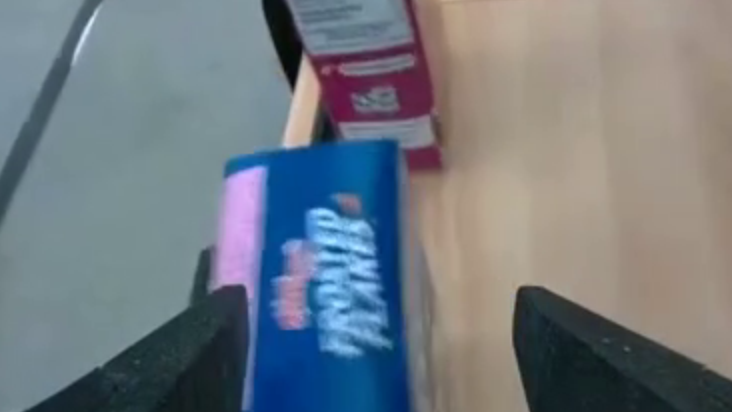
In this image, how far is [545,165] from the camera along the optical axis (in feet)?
0.912

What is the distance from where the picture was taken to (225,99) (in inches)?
63.08

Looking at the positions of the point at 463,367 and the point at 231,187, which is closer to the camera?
the point at 231,187

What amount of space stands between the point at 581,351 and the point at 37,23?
2.215m

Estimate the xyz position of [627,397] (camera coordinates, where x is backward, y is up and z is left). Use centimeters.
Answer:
(-7.5, -2.2, -2.9)

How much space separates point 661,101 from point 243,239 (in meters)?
0.220

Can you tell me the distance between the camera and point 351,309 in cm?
12.5

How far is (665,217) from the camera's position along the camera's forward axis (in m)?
0.255

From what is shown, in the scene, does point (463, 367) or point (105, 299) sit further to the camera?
point (105, 299)

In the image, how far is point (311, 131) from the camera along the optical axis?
0.325 meters

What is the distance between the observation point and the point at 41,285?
1400mm

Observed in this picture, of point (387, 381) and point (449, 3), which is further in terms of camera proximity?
point (449, 3)

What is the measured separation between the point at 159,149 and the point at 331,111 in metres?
1.393

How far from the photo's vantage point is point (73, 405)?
6.4 centimetres

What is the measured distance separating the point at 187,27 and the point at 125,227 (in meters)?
0.646

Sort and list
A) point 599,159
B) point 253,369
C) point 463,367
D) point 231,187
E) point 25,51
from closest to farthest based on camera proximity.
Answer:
point 253,369 < point 231,187 < point 463,367 < point 599,159 < point 25,51

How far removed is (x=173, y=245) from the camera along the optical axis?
1.394m

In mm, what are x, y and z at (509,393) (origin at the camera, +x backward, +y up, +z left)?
(-230, -65, -49)

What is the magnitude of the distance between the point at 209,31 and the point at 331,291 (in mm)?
1754

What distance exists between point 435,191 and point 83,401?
225 millimetres

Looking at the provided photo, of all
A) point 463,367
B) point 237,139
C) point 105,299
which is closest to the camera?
point 463,367

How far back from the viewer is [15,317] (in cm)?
136.4

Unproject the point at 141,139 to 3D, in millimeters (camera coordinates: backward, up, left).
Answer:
(-1584, 168, 564)
